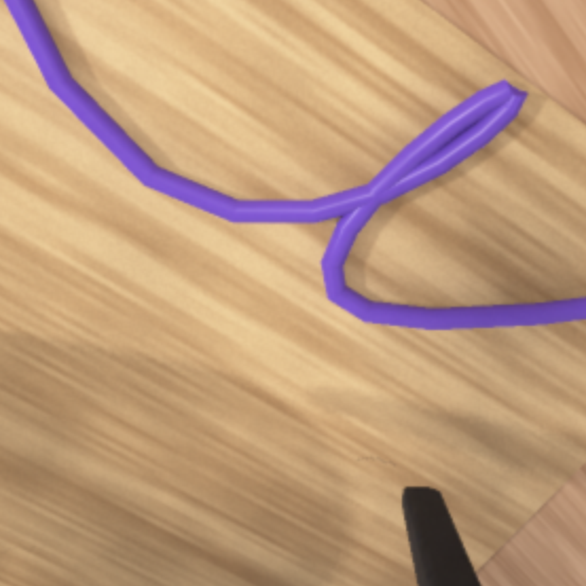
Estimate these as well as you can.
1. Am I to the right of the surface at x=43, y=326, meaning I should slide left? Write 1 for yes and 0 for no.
1
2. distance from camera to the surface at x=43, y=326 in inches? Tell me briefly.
I'd estimate 7.0 in.
